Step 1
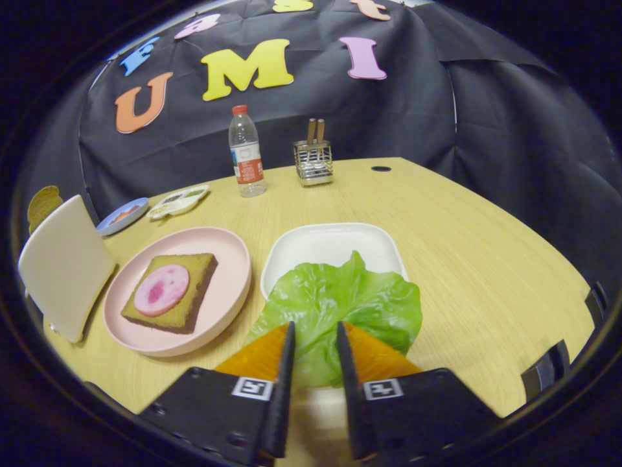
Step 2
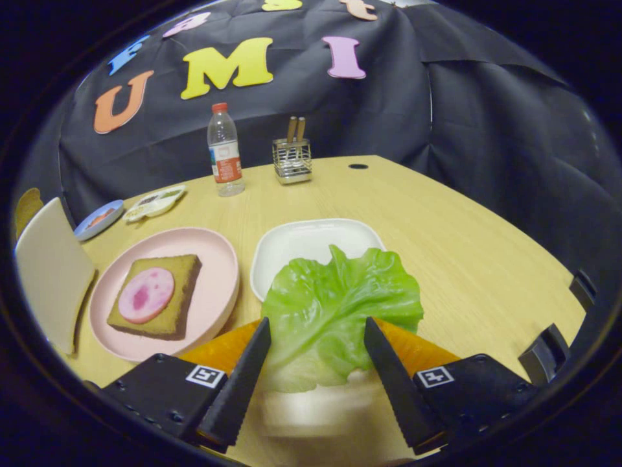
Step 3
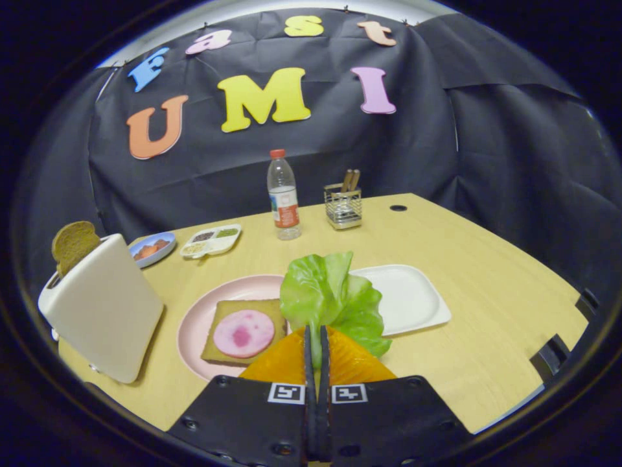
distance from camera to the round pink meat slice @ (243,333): 0.21 m
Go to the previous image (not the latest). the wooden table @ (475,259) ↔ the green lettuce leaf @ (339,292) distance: 0.20 m
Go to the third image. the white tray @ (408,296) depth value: 0.26 m
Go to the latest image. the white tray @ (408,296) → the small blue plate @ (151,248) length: 0.63 m
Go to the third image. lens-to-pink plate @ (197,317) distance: 0.24 m
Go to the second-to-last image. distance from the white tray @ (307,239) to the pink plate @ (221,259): 0.11 m
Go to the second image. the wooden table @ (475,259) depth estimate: 0.21 m
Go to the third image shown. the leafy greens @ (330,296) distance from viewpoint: 0.15 m
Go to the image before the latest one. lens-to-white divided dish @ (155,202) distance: 0.40 m
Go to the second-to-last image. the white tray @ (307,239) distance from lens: 0.26 m
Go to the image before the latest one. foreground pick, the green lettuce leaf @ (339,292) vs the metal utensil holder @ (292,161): the green lettuce leaf
